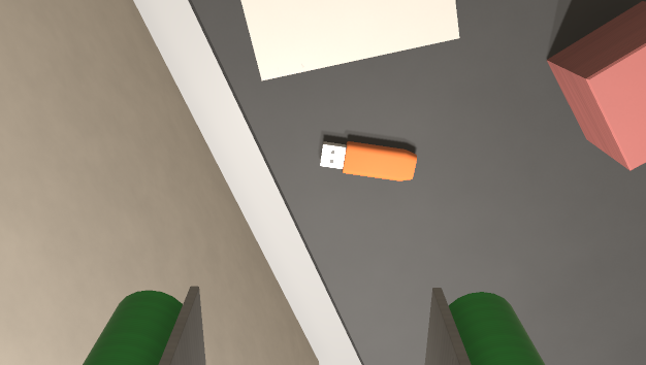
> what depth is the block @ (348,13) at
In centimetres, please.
24.1 centimetres
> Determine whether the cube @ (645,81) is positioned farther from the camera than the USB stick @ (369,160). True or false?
false
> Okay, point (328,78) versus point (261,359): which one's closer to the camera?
point (328,78)
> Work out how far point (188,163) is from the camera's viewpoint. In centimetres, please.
110.3 centimetres
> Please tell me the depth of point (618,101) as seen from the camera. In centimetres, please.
23.0 centimetres
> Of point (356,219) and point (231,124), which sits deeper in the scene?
point (231,124)
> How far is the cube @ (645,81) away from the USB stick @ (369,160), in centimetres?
12.4 centimetres
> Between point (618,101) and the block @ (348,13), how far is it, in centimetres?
11.7 centimetres
